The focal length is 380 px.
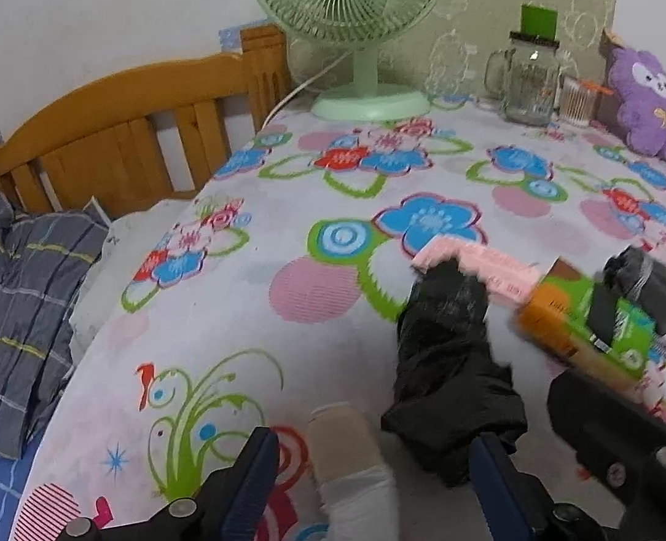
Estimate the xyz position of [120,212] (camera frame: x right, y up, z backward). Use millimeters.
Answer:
(-513, 160, -810)

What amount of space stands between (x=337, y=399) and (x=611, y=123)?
65.9 cm

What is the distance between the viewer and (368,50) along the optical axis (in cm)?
46.2

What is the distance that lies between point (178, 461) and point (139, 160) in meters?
0.751

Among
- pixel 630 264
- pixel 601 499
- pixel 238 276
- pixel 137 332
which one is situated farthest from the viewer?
pixel 238 276

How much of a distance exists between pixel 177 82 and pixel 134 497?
2.248 ft

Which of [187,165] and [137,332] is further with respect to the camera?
[187,165]

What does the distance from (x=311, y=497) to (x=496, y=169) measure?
0.336m

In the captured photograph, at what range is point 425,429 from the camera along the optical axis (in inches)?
4.86

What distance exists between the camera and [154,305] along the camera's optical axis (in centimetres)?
23.4

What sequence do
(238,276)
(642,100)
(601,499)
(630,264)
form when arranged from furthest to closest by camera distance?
(642,100) → (238,276) → (630,264) → (601,499)

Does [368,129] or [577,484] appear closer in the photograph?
[577,484]

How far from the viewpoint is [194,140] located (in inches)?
27.02

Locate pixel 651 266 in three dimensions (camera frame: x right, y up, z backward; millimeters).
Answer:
(188, 12, -168)

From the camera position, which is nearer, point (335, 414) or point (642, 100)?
point (335, 414)

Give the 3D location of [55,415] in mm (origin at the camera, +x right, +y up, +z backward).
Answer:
(-173, -77, -172)

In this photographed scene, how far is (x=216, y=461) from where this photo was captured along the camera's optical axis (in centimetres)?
14.8

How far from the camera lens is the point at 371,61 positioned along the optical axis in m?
0.478

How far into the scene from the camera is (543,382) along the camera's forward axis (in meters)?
0.161

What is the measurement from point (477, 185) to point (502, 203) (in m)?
0.034

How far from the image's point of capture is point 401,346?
16.7 centimetres

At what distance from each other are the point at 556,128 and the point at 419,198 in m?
0.346

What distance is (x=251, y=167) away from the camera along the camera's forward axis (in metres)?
0.384
